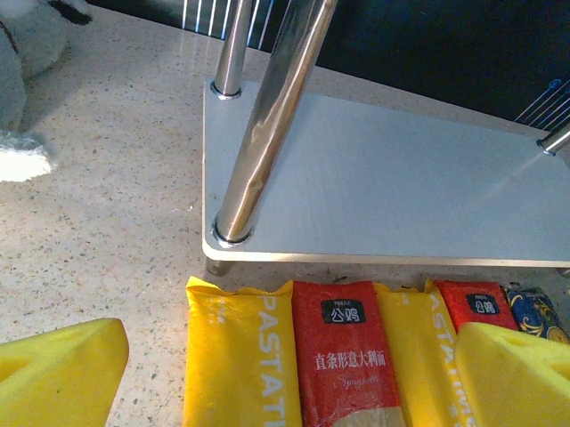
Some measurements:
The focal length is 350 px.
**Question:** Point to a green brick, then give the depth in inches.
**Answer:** no green brick in view

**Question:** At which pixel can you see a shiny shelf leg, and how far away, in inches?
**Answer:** (268, 124), 6.7 inches

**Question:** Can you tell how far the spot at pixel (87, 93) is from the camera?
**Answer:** approx. 14.5 inches

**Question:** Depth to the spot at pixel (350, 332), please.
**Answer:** approx. 11.2 inches

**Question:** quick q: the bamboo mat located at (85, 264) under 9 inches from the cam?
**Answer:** no bamboo mat visible

